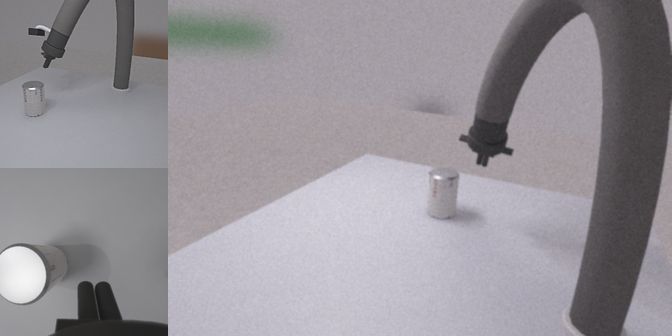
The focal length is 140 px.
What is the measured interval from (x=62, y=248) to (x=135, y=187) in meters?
0.170

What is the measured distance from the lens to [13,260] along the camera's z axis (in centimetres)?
15.4

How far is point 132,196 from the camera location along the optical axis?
0.251 m

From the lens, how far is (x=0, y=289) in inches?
6.14

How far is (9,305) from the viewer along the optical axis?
0.889ft

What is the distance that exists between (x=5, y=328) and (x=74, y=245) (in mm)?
224

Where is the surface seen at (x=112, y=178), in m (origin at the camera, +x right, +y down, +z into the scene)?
(0.051, -0.132, 0.253)

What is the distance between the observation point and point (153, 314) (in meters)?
0.251

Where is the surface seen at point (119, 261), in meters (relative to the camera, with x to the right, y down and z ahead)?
(0.063, 0.017, 0.254)

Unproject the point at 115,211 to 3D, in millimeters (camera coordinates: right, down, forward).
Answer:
(56, -73, 253)

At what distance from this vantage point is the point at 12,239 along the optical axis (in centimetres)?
26.9

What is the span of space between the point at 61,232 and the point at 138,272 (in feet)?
0.512

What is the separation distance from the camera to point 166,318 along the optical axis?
249mm

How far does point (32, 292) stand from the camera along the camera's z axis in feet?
0.502

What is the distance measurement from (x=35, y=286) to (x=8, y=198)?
21.3 cm

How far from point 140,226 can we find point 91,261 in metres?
0.103

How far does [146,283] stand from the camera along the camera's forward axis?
0.823 ft

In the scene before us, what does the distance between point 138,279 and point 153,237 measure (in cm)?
7.8
